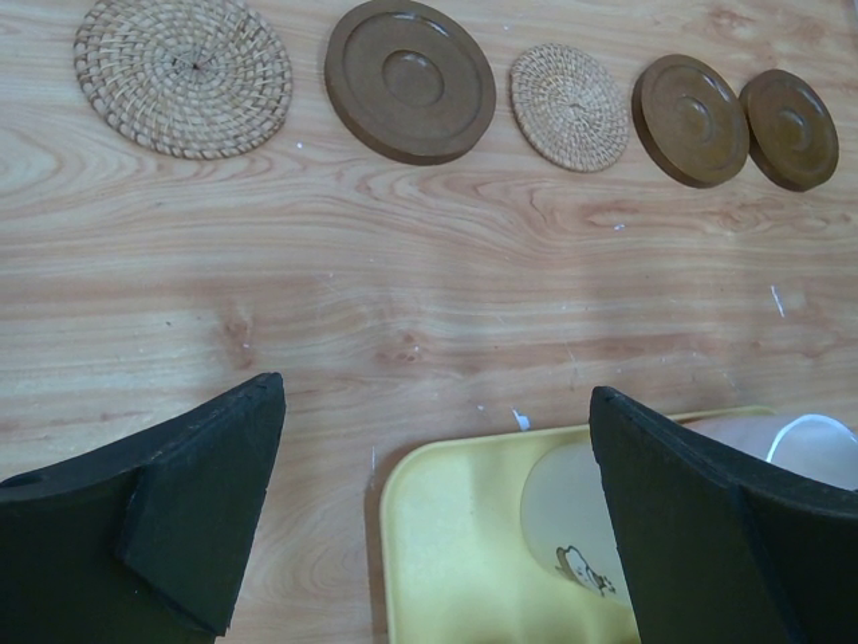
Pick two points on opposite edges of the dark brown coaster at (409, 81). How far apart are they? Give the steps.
Actual size ≈ 10.7 cm
Edge pixels: (333, 32), (483, 131)
Size in pixels = √((483 - 333)² + (131 - 32)²) = 180 px
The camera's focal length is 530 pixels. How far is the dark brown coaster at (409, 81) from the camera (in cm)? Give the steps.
Depth = focal length × actual size / size in pixels = 530 × 10.7 / 180 = 31.5 cm
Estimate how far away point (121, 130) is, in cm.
26.4
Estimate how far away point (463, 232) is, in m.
0.33
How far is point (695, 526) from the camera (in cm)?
8.7
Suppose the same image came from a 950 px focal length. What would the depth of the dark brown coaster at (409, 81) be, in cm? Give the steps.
Depth = focal length × actual size / size in pixels = 950 × 10.7 / 180 = 56.5 cm
